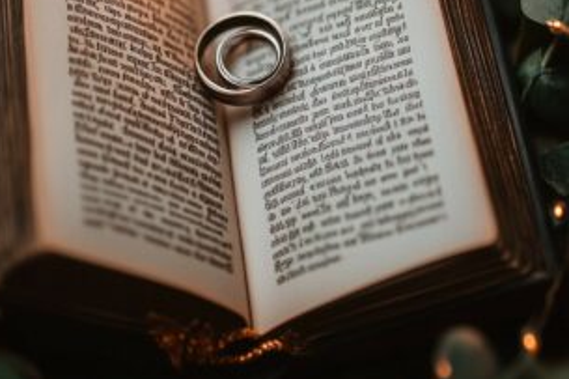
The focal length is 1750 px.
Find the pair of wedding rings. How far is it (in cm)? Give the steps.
Position in the image: (224, 55)
Endpoints: (200, 81), (282, 34)
Apparent size = sqrt((282 - 200)**2 + (81 - 34)**2) = 95 px
True size ~ 2.4 cm
Depth = focal length * true size / apparent size = 1750 * 2.4 / 95 = 44.2 cm
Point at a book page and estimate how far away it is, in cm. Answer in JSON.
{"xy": [347, 105], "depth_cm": 42.8}
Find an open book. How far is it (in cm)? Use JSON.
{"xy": [204, 172], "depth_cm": 43.1}
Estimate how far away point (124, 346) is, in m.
0.422
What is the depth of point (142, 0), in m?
0.446
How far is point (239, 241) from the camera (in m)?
0.430
